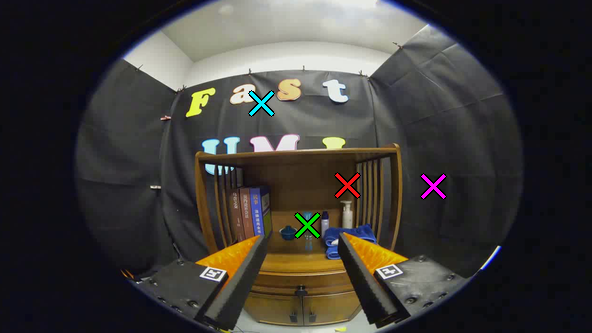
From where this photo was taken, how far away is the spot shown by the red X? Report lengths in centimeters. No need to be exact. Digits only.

71

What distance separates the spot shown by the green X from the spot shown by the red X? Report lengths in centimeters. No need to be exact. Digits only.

28

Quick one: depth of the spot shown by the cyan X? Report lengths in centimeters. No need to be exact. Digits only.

119

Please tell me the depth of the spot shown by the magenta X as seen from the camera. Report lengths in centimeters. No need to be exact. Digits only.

64

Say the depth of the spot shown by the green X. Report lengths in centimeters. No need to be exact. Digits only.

60

